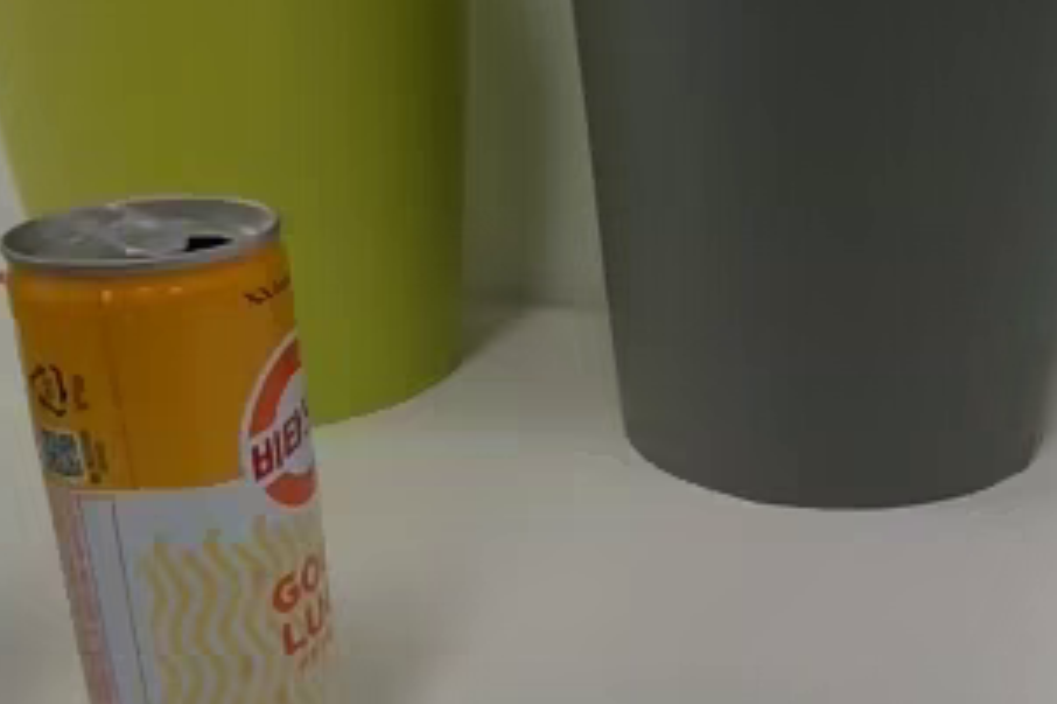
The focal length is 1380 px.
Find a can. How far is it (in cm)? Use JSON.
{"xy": [183, 520], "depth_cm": 26.6}
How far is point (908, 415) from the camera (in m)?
0.444
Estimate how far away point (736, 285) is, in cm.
43.2
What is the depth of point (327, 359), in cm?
51.4
